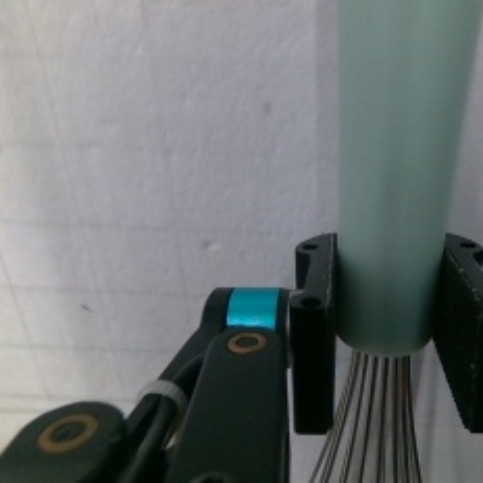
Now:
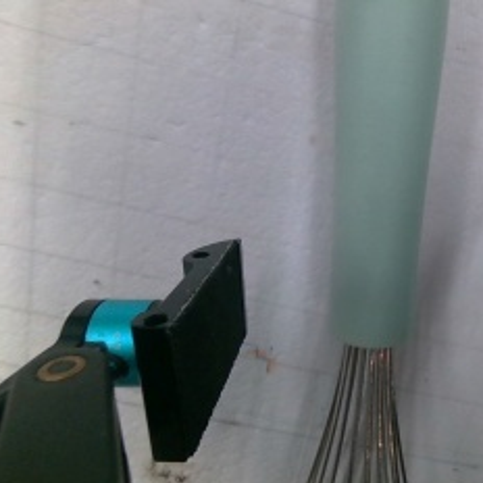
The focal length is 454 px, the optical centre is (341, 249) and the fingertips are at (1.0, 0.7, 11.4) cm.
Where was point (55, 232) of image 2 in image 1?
[26, 264]
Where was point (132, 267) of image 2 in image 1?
[114, 286]
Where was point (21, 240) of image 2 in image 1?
out of view
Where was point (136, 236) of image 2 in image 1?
[108, 254]
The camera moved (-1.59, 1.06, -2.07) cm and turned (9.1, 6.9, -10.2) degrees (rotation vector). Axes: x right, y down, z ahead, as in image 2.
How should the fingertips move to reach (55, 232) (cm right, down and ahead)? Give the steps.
Match in image 1: (26, 264)
Lens distortion: small
Without the rotation = (26, 264) rotated by (-9.1, -6.9, 10.2) degrees = (-70, 274)
Disparity in x = -70 - 55 = -125 px
Pixels from centre = -70 - 341 = -411 px
Depth = (focal length × move right - pixels from centre × move ahead) / disparity = (454 × (-1.59) - (-411) × (-2.07)) / (-125) = (-721.86 - 850.77) / (-125) = -1572.63 / (-125) = 12.6 cm
Right of the camera = (x - centre x) × depth / focal length = (55 - 341) × 12.6 / 454 = -7.9 cm
Down from the camera = (y - centre y) × depth / focal length = (232 - 249) × 12.6 / 454 = -0.5 cm
Offset = (right, down, depth) - fingertips = (-7.9, -0.5, 12.6) - (1.0, 0.7, 11.4) = (-8.9, -1.2, 1.2) cm
Would closing now pinch that exact spot? no
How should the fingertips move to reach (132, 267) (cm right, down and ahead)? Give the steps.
Match in image 1: (114, 286)
Lens distortion: small
Without the rotation = (114, 286) rotated by (-9.1, -6.9, 10.2) degrees = (26, 315)
Disparity in x = 26 - 132 = -106 px
Pixels from centre = 26 - 341 = -315 px
Depth = (focal length × move right - pixels from centre × move ahead) / disparity = (454 × (-1.59) - (-315) × (-2.07)) / (-106) = (-721.86 - 652.05) / (-106) = -1373.91 / (-106) = 13.0 cm
Right of the camera = (x - centre x) × depth / focal length = (132 - 341) × 13.0 / 454 = -6.0 cm
Down from the camera = (y - centre y) × depth / focal length = (267 - 249) × 13.0 / 454 = 0.5 cm
Offset = (right, down, depth) - fingertips = (-6.0, 0.5, 13.0) - (1.0, 0.7, 11.4) = (-7.0, -0.2, 1.6) cm
Would closing now pinch that exact spot? no
